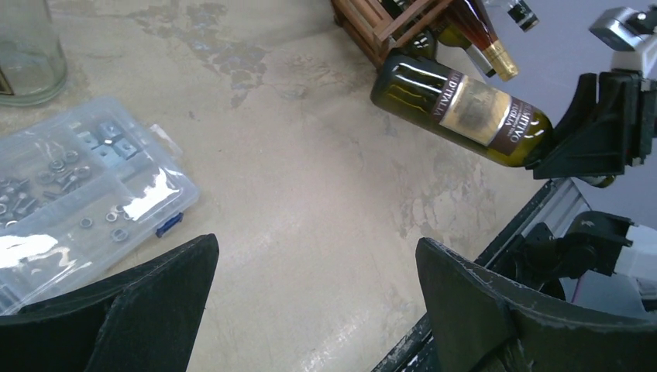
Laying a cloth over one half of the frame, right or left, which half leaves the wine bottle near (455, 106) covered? Right.
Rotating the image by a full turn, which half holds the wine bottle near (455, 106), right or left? Right.
